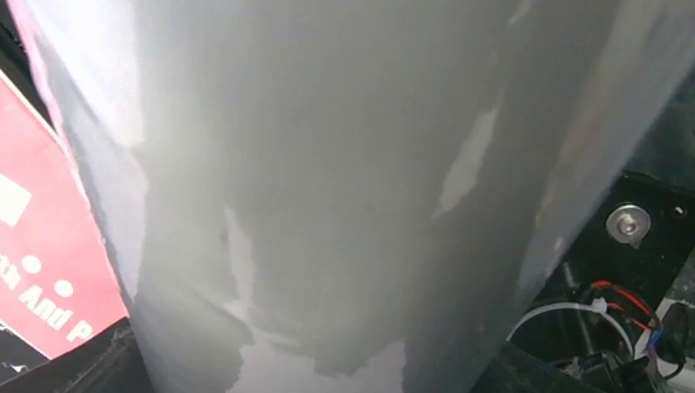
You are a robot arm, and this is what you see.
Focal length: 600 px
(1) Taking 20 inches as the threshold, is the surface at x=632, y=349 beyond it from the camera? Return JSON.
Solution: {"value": false}
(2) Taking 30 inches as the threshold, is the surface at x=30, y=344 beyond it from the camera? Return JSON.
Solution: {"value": false}
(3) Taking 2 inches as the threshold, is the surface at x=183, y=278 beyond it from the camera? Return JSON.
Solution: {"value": true}
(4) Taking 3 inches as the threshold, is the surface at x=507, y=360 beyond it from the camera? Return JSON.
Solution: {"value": true}
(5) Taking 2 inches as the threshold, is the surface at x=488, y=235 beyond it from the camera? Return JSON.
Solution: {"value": true}
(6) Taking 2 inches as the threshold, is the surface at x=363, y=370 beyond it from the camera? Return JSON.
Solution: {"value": true}
